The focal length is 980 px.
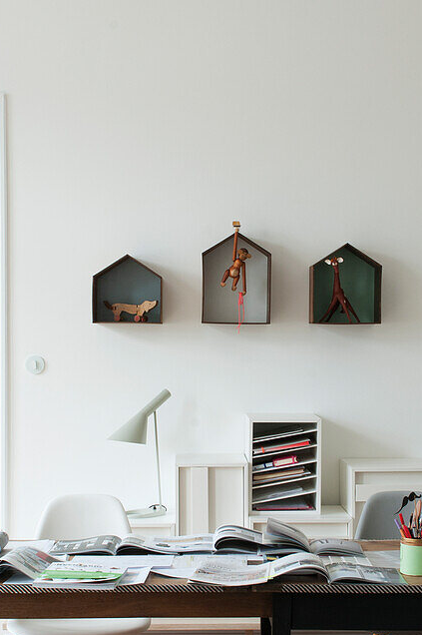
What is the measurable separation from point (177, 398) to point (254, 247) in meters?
0.82

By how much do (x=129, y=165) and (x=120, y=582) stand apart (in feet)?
8.32

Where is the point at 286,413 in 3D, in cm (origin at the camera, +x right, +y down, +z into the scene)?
(36, 46, 467)

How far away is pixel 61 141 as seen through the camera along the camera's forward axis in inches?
187

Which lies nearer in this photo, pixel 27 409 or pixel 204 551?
pixel 204 551

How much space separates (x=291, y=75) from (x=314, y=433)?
1728 mm

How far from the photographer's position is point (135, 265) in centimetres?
471

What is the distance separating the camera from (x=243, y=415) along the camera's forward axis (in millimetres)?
4741

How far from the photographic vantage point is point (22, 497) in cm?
473

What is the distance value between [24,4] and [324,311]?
2.06 meters

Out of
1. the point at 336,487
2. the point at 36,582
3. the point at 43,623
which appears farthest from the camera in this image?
the point at 336,487

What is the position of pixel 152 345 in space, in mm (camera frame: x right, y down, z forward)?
(-285, 138, 4751)

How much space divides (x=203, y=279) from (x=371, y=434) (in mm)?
1117

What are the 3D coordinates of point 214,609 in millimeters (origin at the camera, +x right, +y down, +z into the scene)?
(11, 801, 2673)

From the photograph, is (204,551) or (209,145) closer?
(204,551)

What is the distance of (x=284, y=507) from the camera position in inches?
177

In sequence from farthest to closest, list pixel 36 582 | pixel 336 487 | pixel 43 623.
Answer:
pixel 336 487
pixel 43 623
pixel 36 582

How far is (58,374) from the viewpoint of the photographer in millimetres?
4736

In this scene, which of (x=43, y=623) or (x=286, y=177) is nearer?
(x=43, y=623)

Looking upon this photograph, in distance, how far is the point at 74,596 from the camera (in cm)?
268

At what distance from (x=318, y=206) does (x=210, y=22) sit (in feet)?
3.38

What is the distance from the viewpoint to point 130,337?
15.6 feet

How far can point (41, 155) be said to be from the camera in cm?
476
